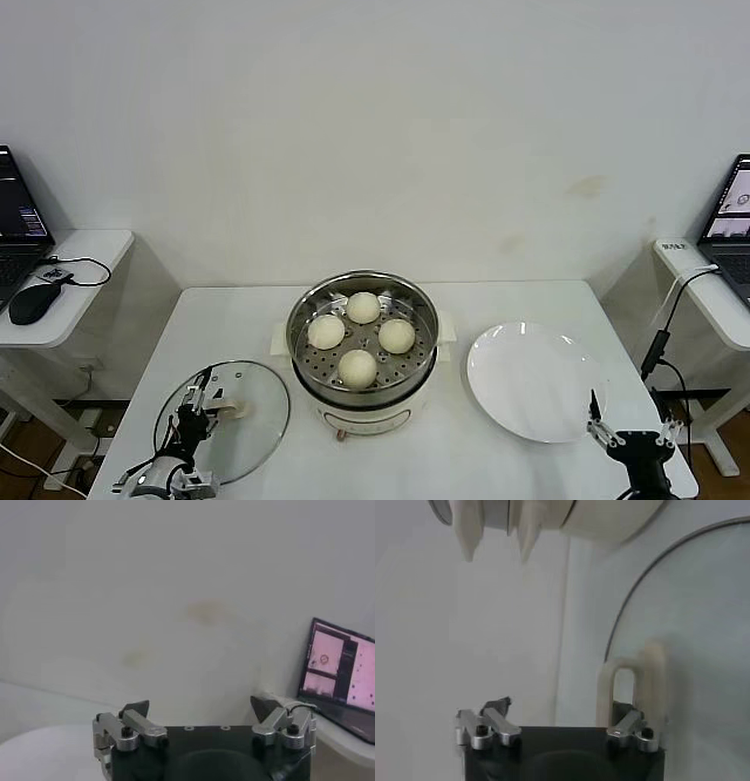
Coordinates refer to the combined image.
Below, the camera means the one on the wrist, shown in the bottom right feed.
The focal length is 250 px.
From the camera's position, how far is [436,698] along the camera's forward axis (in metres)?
0.540

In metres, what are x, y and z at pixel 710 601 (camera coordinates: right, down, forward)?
(0.115, -0.031, 0.201)

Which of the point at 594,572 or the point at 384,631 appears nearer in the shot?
the point at 594,572

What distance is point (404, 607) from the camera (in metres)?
0.517

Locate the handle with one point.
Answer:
[638,676]

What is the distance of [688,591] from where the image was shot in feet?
0.733

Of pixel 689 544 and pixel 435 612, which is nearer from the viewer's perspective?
pixel 689 544

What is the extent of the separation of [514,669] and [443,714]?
0.187 m

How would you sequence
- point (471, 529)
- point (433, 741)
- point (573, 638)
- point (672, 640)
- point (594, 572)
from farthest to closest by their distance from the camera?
point (433, 741), point (573, 638), point (594, 572), point (672, 640), point (471, 529)

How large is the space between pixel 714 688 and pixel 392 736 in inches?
24.24

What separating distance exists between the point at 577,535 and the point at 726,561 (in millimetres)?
138

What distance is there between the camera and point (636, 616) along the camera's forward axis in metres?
0.298

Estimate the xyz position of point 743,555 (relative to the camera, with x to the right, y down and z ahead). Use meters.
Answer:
(0.124, -0.058, 0.178)

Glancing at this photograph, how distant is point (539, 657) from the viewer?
0.578 meters

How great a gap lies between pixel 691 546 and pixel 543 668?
418 millimetres

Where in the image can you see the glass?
[715,653]

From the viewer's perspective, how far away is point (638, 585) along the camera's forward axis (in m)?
0.296

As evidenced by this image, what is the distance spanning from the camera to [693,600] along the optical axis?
21.7cm

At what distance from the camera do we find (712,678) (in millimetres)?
197
